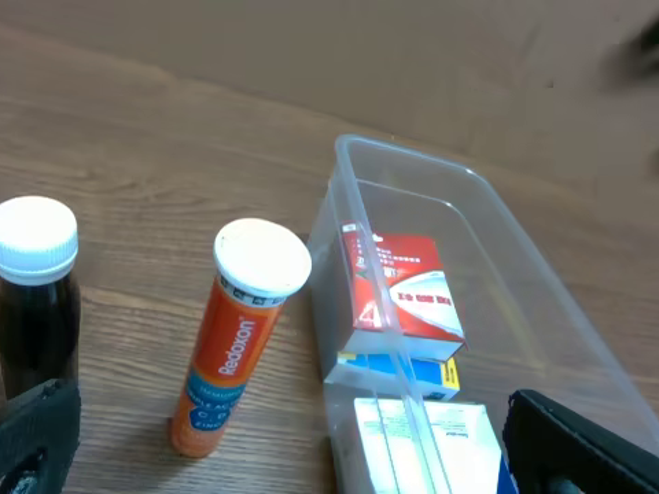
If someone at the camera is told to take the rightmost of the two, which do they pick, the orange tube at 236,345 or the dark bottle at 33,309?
the orange tube
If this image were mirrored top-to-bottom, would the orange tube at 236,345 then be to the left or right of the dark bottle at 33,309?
right
